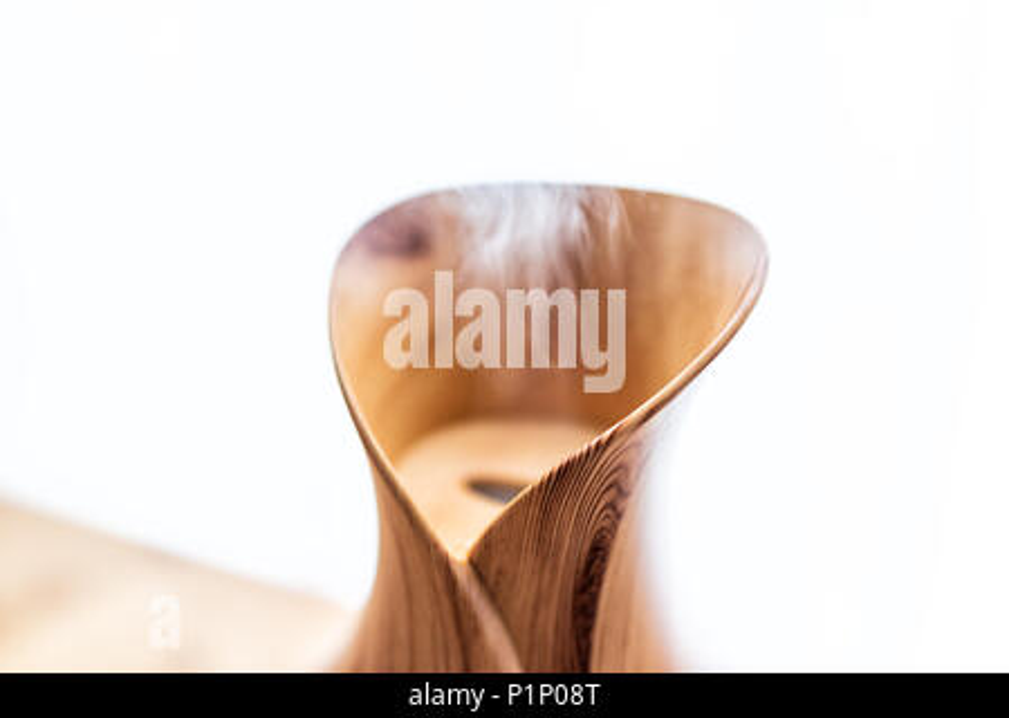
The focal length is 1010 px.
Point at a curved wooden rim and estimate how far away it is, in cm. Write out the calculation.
Pixel: (617, 425)
Endpoints: (362, 434), (761, 290)
Apparent size = sqrt((761 - 362)^2 + (434 - 290)^2) = 424 px
Real size ≈ 6.6 cm
Depth = focal length * real size / apparent size = 1010 * 6.6 / 424 = 15.7 cm
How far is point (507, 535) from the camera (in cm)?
16.0
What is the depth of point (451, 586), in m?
0.166
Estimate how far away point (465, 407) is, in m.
0.231
